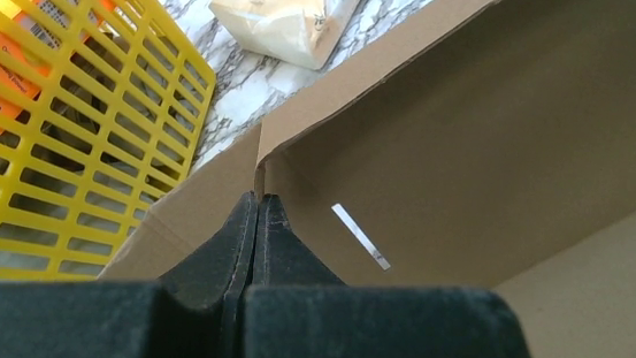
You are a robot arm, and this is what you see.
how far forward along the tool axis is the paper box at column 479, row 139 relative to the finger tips 5.7 cm
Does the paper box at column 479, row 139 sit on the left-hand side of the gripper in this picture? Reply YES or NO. NO
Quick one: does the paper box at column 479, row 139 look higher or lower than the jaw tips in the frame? higher
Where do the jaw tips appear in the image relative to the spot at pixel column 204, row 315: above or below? above
